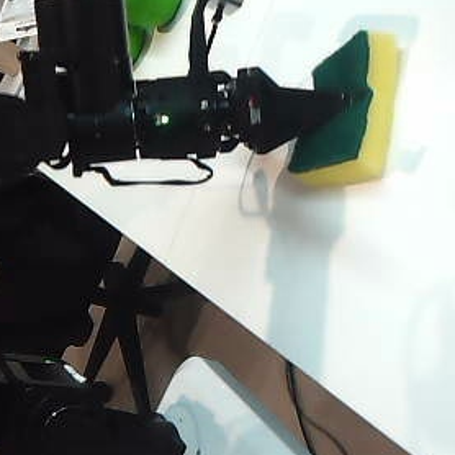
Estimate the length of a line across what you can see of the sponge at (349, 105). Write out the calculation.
True span ≈ 11.0 cm
Endpoints: (332, 185), (366, 31)
Apparent span = √((366 - 332)² + (185 - 31)²) = 158 px
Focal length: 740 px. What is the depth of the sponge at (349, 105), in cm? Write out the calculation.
Distance = focal length · true span / apparent span = 740 · 11.0 / 158 = 51.5 cm
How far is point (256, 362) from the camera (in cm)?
184.1
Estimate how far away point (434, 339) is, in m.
0.432
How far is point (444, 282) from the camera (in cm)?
43.8
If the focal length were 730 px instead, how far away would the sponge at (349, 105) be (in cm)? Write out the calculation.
Distance = focal length · true span / apparent span = 730 · 11.0 / 158 = 50.8 cm
